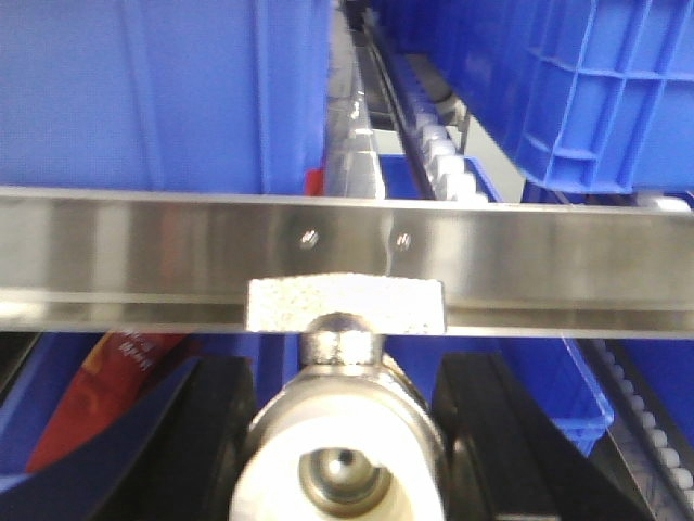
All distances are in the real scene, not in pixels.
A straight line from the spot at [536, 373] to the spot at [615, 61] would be 68cm long.
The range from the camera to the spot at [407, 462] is 9cm.
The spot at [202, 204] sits 31cm from the camera.
